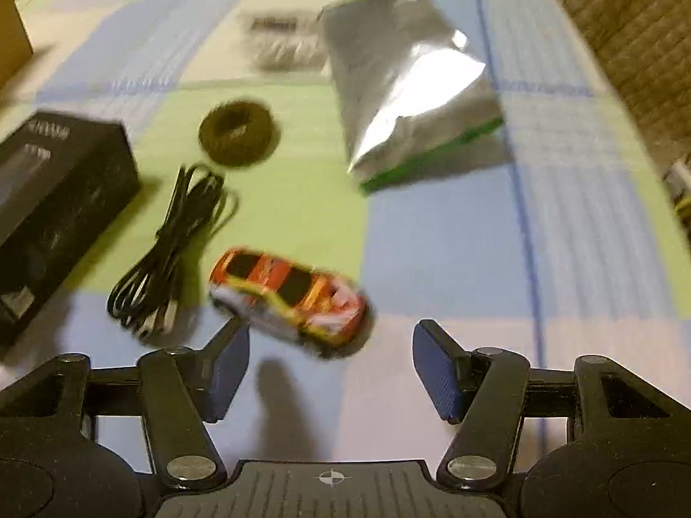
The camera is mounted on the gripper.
<question>how far apart the toy car at (290, 295) and the shaver box at (37, 208)</question>
<answer>4.8 inches</answer>
<question>Does the toy car measure wider than 2 inches across?</question>
<answer>no</answer>
<question>How much length does the toy car have?</question>
<answer>2.6 inches</answer>
<question>What's the distance to the toy car from the camera position?</question>
<answer>7.0 inches</answer>
